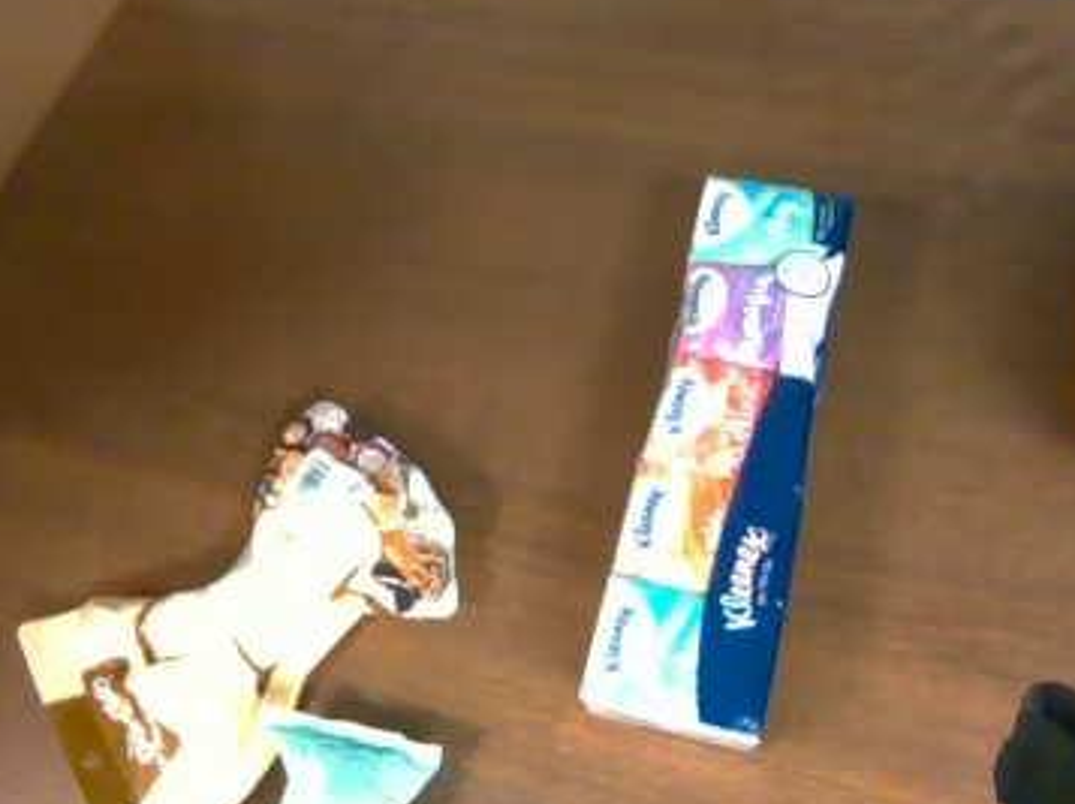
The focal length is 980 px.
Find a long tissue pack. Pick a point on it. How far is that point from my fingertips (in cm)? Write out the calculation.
Where the fingertips would meet: pixel (520, 746), depth ≈ 9.5 cm
Long tissue pack: pixel (685, 651), depth ≈ 39.6 cm
Forward = object depth − fingertip depth = 39.6 − 9.5 = 30.1 cm
Right of the fingertips ≈ 6.3 cm
Down from the fingertips ≈ 6.8 cm
Distance = √(forward² + right² + down²) = √(30.1² + 6.3² + 6.8²) = 31.5 cm
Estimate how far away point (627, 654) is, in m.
0.400
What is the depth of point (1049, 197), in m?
0.523
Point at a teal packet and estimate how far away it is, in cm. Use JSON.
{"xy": [362, 769], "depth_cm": 42.9}
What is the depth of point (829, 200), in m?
0.480
